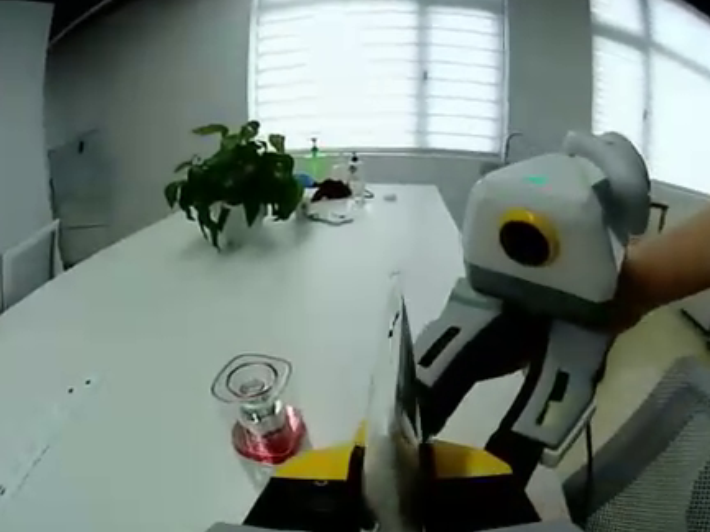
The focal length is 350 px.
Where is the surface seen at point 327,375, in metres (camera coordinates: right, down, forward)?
(-0.036, 0.136, 0.420)

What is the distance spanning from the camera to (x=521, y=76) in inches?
76.07

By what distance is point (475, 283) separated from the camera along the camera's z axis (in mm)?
169

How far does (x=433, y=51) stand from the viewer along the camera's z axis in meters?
2.007

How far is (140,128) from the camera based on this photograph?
7.575ft

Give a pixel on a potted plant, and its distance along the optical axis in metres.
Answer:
(234, 179), 0.789 metres

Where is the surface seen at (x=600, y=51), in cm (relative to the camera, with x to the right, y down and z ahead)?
(177.2, -166.6, 173.8)

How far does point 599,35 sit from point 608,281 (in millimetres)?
2918

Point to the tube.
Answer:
[390, 385]

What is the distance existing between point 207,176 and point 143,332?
1.463 ft

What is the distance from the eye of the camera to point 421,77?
2087mm

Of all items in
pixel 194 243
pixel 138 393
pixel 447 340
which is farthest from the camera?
pixel 194 243

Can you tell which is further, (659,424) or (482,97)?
(482,97)

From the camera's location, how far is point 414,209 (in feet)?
4.182

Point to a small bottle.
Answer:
[255,414]

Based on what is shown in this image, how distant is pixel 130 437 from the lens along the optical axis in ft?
0.992

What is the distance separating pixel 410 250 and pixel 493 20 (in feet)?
6.990

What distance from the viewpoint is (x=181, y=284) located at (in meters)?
0.695

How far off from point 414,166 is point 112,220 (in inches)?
104.68
